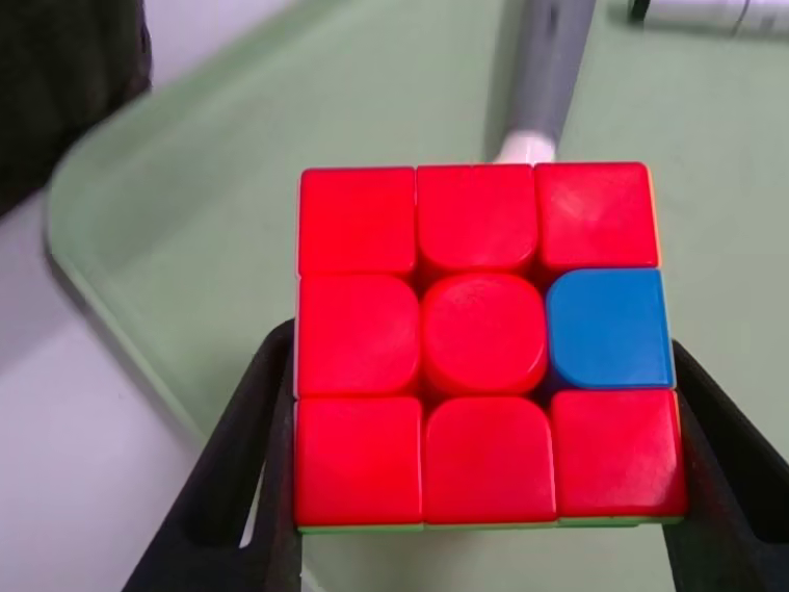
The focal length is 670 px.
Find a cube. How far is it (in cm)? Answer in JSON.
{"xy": [479, 342], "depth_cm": 10.7}
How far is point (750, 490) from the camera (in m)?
0.100
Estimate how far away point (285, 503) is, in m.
0.096
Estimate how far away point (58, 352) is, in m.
0.210
